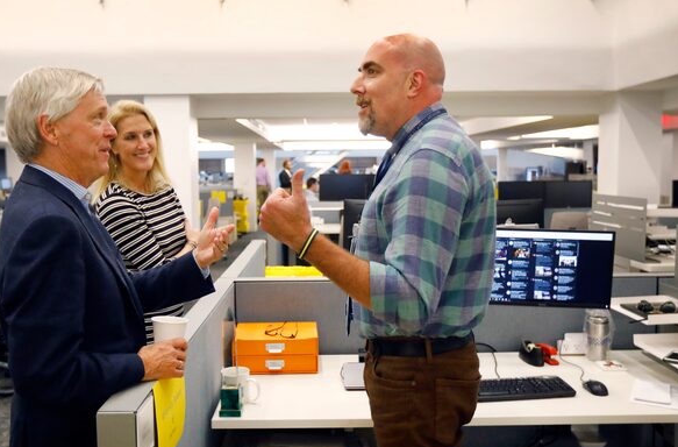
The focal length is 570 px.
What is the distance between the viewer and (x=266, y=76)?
15.1 ft

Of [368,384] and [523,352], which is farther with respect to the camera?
[523,352]

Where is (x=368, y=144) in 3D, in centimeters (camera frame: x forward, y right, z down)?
(1409, 70, -195)

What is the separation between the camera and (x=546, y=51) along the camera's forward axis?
4664mm

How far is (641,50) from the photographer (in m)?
4.30

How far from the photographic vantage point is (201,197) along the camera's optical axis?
9.45m

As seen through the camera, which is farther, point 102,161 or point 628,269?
point 628,269

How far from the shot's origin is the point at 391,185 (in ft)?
3.57

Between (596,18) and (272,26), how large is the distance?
2.59 m

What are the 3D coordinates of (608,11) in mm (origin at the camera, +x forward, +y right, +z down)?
(4626, 2142, -1691)

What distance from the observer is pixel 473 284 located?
1165 mm

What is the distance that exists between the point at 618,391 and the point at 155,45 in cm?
409

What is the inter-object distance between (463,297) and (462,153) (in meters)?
0.29

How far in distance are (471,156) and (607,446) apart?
179 cm

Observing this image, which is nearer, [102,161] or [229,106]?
[102,161]

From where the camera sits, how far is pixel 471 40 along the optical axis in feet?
15.1

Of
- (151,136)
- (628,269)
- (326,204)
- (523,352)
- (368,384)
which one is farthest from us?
(326,204)

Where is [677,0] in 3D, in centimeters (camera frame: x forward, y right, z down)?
(390, 225, -149)

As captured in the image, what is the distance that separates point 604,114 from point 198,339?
4.85m

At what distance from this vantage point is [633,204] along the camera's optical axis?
2.96 m

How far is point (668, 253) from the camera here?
3.37 m

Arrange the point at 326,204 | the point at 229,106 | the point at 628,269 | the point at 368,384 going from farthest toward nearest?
the point at 326,204, the point at 229,106, the point at 628,269, the point at 368,384

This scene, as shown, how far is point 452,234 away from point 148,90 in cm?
414
